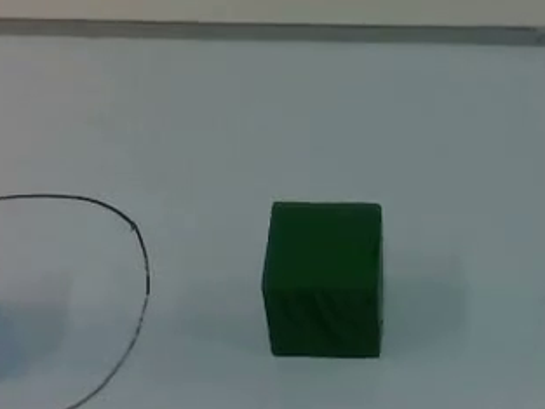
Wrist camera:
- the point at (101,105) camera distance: 620 millimeters
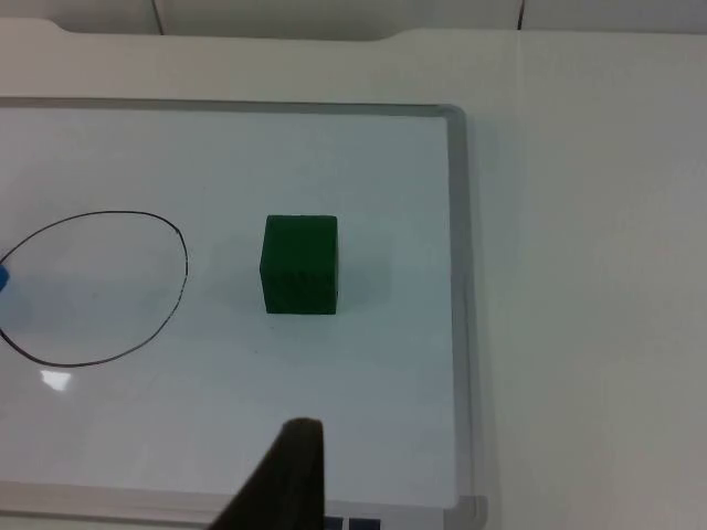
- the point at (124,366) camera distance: 452 millimeters
